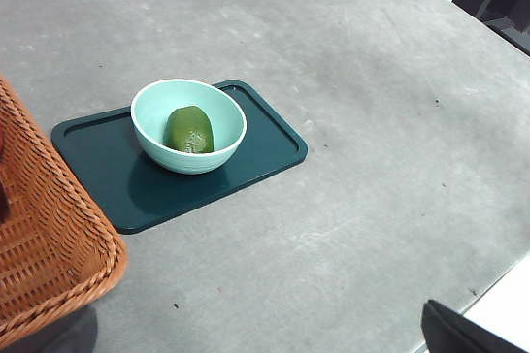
Check whether the end effector's approach axis comes within 2 inches of the bowl near 152,101. Return a boolean. Answer: false
Work out how far the bowl near 152,101 is from the camera's viewpoint. (in inches) Answer: 18.7 inches
Is 30 inches more than the distance from the fingertips to the basket near 31,257? Return a boolean. Answer: true
